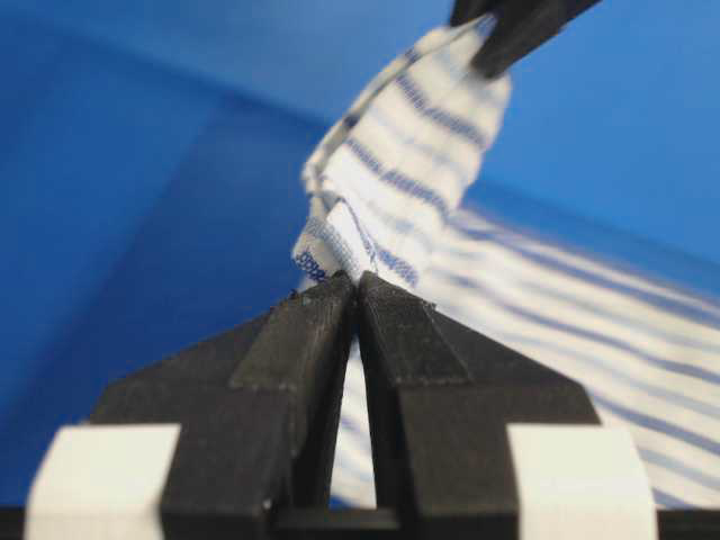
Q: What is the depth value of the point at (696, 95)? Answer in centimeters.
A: 37.8 centimeters, roughly.
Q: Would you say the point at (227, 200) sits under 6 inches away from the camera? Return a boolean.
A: false
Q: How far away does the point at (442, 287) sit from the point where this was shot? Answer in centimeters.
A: Looks like 30.4 centimeters.
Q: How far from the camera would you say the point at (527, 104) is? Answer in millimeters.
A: It's roughly 367 millimeters from the lens.
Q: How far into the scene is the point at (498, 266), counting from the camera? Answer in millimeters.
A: Looks like 312 millimeters.
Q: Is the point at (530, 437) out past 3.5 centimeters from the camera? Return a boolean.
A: true
